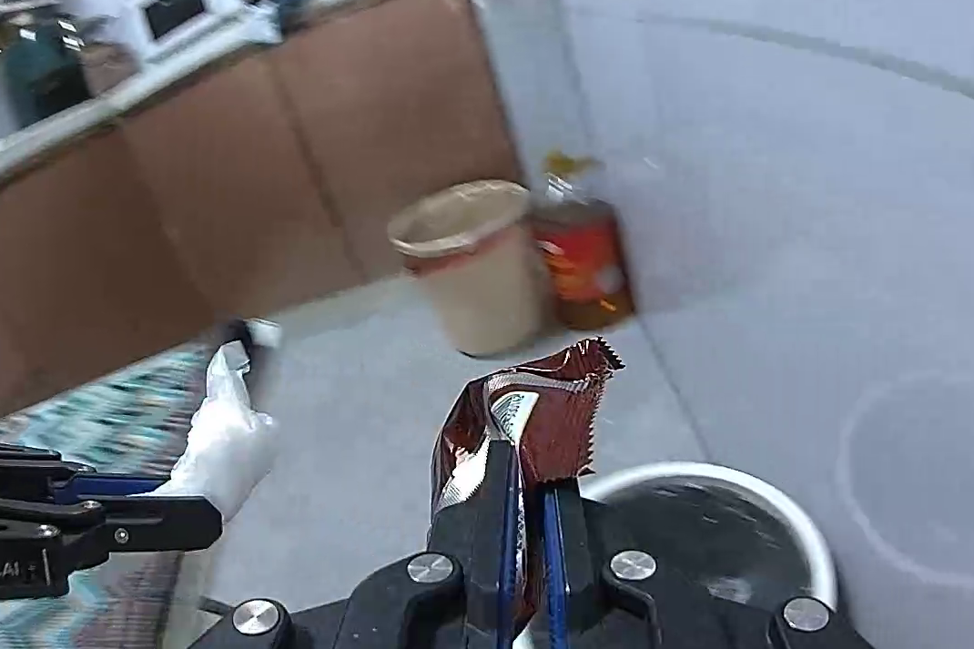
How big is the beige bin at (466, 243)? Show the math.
Real size: about 36.3 cm
Edges: (445, 191), (529, 339)
Size in the image = sqrt((529 - 445)^2 + (339 - 191)^2) = 170 px
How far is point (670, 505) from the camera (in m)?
0.471
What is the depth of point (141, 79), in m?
1.018
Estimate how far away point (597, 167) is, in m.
0.998
